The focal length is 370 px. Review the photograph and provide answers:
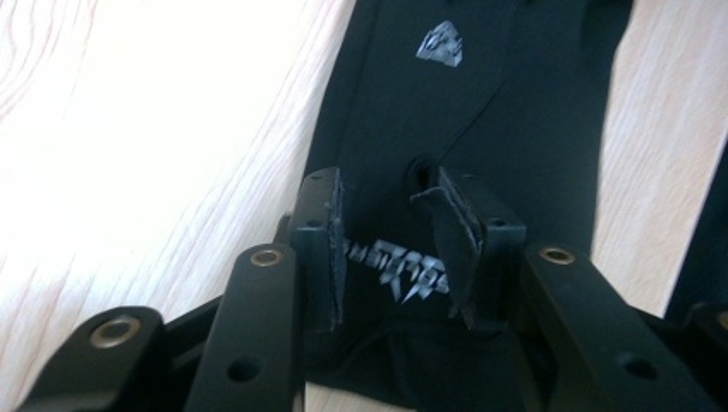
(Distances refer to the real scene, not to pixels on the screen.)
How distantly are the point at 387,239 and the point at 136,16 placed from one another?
0.426 ft

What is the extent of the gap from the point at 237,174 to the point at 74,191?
0.187 ft

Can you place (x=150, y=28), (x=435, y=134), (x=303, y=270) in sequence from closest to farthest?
(x=303, y=270)
(x=435, y=134)
(x=150, y=28)

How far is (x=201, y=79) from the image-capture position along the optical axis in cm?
14.2

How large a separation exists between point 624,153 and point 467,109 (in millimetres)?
87

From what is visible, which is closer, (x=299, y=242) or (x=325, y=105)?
(x=299, y=242)

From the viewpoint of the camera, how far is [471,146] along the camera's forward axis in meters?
0.121

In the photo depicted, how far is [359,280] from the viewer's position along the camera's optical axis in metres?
0.107

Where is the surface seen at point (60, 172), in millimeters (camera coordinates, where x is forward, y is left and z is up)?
(132, 108, 12)

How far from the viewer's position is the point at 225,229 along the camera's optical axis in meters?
0.136

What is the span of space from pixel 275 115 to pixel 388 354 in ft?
0.312

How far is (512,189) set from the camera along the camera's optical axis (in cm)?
12.5

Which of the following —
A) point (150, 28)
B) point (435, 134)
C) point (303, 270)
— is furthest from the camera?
point (150, 28)

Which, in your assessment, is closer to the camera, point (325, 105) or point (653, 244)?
point (325, 105)

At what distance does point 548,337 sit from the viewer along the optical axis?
6.2 centimetres

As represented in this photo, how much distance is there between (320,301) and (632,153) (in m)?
0.154

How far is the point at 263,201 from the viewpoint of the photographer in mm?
139

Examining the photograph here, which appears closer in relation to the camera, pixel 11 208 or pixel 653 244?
pixel 11 208

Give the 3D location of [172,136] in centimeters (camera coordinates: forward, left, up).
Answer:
(13.8, 7.1, 2.6)

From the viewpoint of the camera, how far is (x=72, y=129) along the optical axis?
134mm

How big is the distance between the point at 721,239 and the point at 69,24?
0.283 m

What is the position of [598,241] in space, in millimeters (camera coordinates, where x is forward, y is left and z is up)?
(153, -97, -14)

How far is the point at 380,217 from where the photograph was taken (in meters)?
0.109
